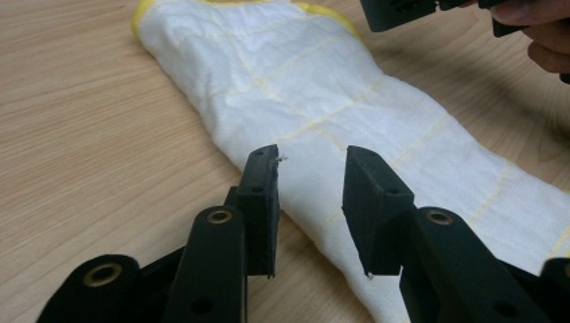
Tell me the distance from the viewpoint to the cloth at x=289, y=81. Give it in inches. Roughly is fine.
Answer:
I'd say 7 in.
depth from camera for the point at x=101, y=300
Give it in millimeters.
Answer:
About 52 mm.
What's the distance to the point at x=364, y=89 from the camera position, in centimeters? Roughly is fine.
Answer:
That's 19 cm.
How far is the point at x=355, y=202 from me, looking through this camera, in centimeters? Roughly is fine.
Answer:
It's roughly 9 cm from the lens.
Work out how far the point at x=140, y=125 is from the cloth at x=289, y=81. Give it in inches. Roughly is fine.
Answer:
roughly 4 in
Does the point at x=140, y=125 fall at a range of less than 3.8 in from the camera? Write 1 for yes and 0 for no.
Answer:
0
